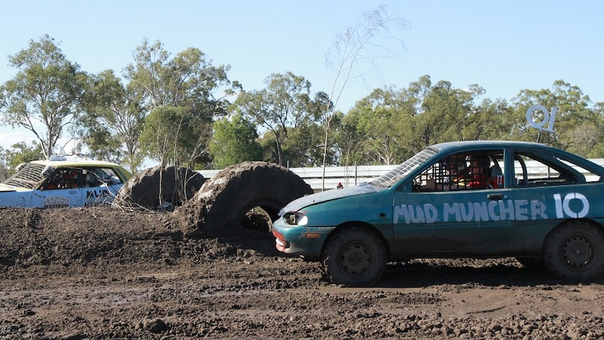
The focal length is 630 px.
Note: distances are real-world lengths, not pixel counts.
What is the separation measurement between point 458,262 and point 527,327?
3342mm

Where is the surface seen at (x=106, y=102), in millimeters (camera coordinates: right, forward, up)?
(-16637, 53840, 5716)

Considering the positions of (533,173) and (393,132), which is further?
(393,132)

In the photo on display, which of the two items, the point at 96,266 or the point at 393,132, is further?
the point at 393,132

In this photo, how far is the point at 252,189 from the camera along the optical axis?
992 centimetres

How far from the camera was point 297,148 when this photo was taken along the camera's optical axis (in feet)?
171

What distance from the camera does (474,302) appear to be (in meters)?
6.55

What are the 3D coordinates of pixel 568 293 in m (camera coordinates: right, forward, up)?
(2.86, 6.83, -1.33)

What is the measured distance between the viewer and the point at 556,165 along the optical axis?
25.4 feet

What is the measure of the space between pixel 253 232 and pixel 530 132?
4052 centimetres

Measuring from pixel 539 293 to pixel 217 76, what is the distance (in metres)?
58.0

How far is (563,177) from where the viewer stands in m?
7.75

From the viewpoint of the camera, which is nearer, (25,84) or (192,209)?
(192,209)

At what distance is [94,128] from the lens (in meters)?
54.6

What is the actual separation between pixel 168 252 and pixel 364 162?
3359 centimetres

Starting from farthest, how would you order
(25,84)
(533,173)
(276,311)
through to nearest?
(25,84), (533,173), (276,311)

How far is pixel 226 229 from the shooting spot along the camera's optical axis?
32.0 ft

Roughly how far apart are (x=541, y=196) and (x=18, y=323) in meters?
5.75

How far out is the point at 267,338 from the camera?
5.28m

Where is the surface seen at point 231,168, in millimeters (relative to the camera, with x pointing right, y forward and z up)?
(-1143, 10217, 18)

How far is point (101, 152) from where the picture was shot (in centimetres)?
5685

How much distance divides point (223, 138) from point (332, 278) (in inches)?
1608

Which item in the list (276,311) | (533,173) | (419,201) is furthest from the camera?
(533,173)
